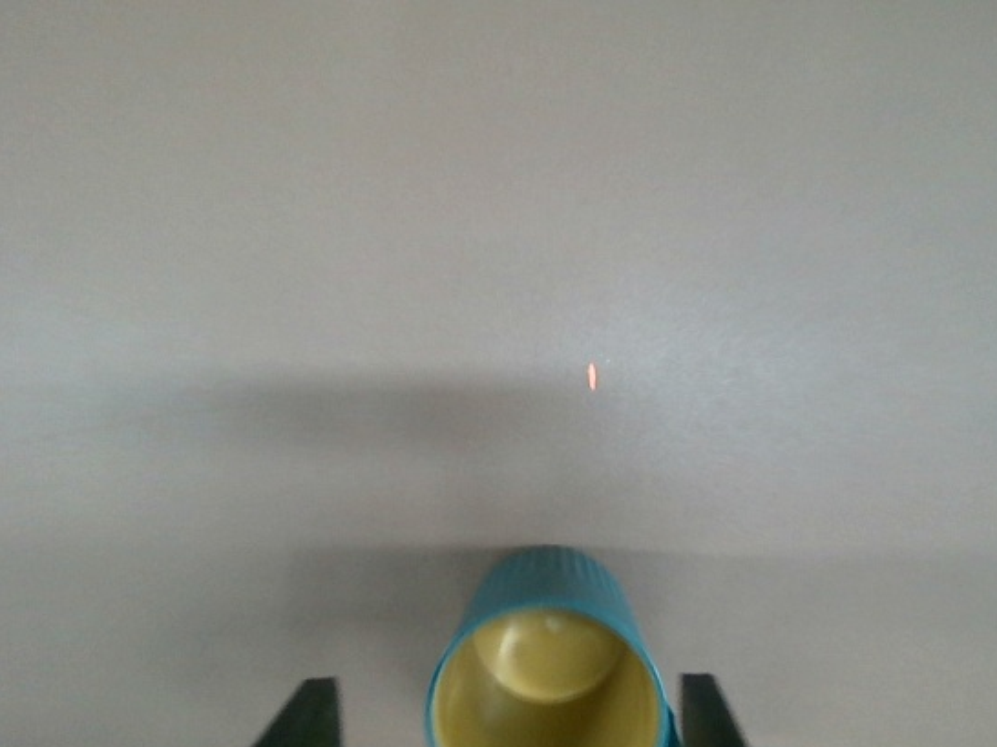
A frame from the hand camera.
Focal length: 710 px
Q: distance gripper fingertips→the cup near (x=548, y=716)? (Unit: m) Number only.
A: 0.167
